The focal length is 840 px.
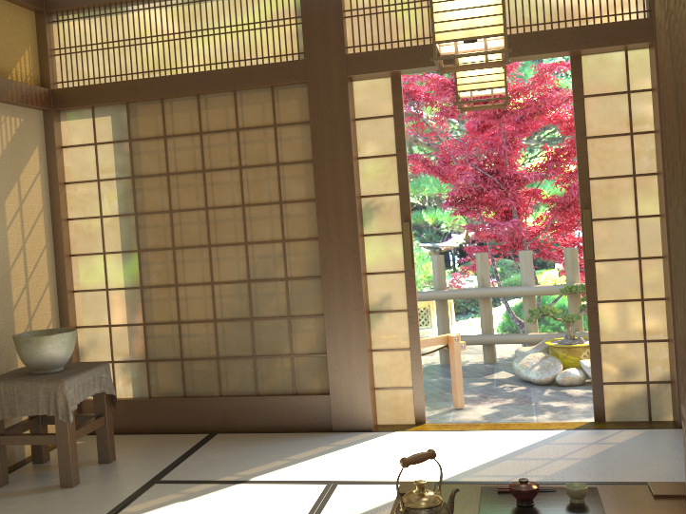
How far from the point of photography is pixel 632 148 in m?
5.12

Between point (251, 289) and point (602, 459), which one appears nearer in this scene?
point (602, 459)

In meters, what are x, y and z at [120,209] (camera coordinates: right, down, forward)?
(-1.52, -0.32, 5.66)

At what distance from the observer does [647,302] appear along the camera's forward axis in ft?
17.0

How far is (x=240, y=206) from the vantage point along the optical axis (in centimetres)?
549

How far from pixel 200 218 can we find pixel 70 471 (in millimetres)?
1836

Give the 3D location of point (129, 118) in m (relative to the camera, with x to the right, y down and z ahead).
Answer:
(-1.44, -0.94, 5.61)

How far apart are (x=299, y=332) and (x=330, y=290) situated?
374 mm

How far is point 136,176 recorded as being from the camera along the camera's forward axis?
221 inches

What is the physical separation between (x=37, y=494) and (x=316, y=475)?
4.89 feet

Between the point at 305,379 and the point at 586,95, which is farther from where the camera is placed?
the point at 305,379

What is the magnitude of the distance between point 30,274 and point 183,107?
4.84ft

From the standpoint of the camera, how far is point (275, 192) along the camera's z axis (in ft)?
17.9

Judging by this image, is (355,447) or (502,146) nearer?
(355,447)

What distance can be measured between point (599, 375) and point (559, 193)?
6351 millimetres

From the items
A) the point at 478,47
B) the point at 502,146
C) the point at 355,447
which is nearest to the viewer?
the point at 478,47

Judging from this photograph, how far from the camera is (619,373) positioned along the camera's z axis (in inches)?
206

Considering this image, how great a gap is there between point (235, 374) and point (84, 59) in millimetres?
2376

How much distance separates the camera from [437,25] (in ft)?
8.31

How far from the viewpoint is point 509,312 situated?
8.78m

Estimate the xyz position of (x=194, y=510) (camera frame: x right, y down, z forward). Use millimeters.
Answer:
(-715, 1218, 4050)

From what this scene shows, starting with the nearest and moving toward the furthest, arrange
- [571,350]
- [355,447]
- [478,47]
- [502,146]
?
[478,47] < [355,447] < [571,350] < [502,146]

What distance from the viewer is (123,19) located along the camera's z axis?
5.57 meters
